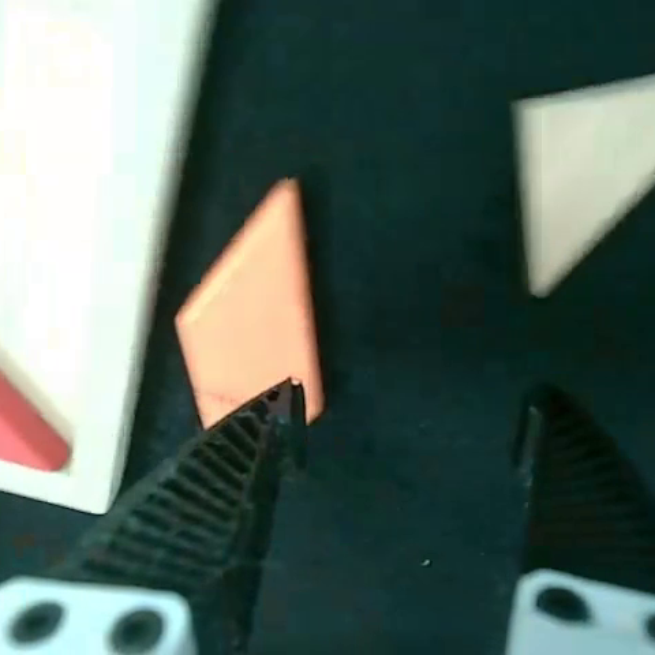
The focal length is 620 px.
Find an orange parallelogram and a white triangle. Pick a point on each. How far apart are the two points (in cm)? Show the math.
Orange parallelogram: pixel (251, 321), depth ~ 11.8 cm
White triangle: pixel (613, 152), depth ~ 10.2 cm
Difference across the image ~ 6.8 cm
Depth difference = 11.8 - 10.2 = 1.6 cm
Straight-line distance = sqrt(difference across the image**2 + depth difference**2) = sqrt(6.8**2 + 1.6**2) = 7.0 cm
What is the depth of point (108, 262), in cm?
11.8
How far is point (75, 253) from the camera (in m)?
0.12
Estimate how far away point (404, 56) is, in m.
0.10
